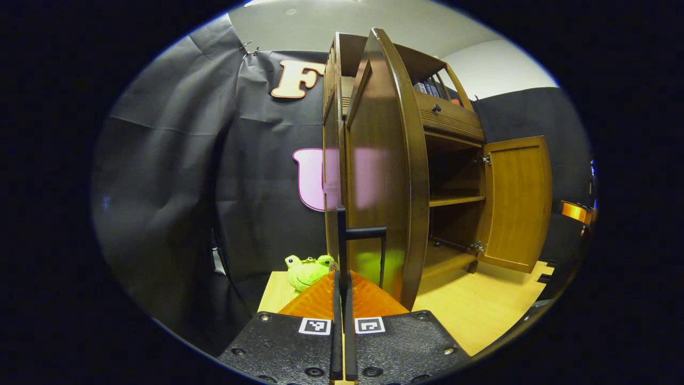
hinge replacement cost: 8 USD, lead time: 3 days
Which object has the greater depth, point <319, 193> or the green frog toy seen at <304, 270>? point <319, 193>
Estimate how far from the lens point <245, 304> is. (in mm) approx. 512 mm
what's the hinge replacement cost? 8 USD
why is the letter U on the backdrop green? It isn't green, the U is pink or light purple.
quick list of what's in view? A wooden cabinet with open doors, a frog toy, letters on a dark backdrop, and black gripper parts with printed markers.
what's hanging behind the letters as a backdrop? black sheet or cloth
